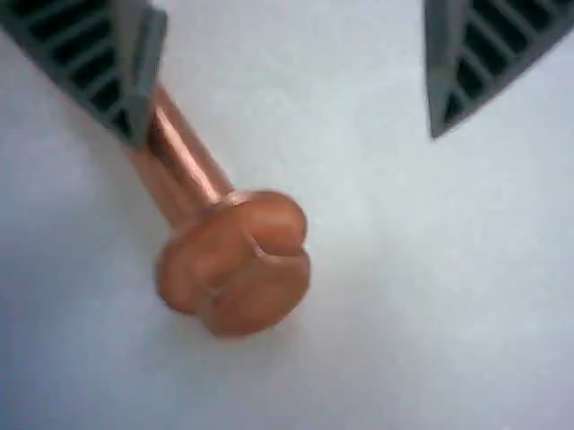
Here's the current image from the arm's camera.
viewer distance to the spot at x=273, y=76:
11.3 centimeters
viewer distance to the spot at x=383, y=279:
13.3 centimeters
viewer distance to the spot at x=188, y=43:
11.7 centimeters
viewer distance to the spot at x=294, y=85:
11.3 centimeters
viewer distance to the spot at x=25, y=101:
14.6 centimeters
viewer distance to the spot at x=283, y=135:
12.1 centimeters
